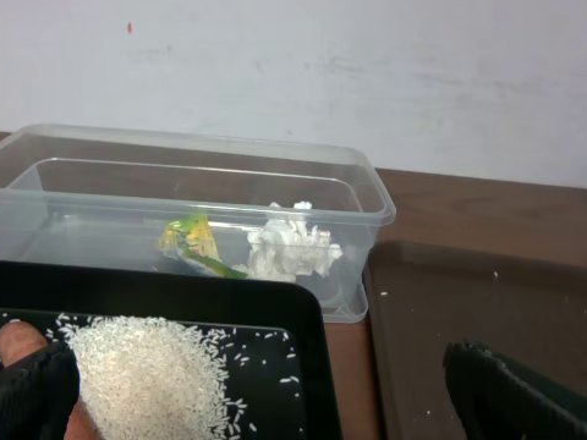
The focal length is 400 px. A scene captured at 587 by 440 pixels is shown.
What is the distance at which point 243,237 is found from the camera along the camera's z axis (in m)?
0.293

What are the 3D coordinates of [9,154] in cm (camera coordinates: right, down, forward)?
(-24.7, -5.7, 32.3)

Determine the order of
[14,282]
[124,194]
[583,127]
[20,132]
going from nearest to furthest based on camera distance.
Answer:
[14,282] → [20,132] → [124,194] → [583,127]

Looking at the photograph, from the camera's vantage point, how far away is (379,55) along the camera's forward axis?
55.1cm

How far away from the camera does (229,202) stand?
16.64 inches

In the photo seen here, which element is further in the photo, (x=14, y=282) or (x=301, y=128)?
(x=301, y=128)

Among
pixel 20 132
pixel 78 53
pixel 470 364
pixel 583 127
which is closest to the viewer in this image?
pixel 470 364

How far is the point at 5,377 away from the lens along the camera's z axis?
0.227ft

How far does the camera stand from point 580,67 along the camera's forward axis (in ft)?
1.873

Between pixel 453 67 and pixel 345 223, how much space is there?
39.3 cm

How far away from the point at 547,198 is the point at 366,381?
479mm

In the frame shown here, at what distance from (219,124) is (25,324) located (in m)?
0.408

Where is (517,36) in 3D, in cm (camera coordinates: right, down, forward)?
(29.4, -24.3, 54.6)

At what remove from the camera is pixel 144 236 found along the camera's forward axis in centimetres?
28.8

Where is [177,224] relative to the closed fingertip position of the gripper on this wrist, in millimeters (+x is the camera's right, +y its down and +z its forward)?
(-75, -31, 188)

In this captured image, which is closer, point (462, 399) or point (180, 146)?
point (462, 399)

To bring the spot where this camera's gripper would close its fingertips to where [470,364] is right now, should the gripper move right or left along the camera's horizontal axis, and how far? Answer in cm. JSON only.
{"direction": "right", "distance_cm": 4.7}

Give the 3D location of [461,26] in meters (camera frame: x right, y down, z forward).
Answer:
(0.219, -0.254, 0.537)

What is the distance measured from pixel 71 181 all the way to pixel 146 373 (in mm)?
239

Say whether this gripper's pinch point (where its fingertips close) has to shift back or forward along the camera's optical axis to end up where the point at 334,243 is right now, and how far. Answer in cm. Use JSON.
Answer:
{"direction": "forward", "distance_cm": 20.4}

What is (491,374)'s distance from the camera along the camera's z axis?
81 mm

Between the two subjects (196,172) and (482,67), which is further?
(482,67)

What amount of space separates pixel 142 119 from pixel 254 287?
40.1 centimetres

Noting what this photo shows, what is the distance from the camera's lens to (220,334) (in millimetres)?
304

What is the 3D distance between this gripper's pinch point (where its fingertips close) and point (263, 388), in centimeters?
19.3

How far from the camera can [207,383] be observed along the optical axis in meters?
0.265

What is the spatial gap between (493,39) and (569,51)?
0.105m
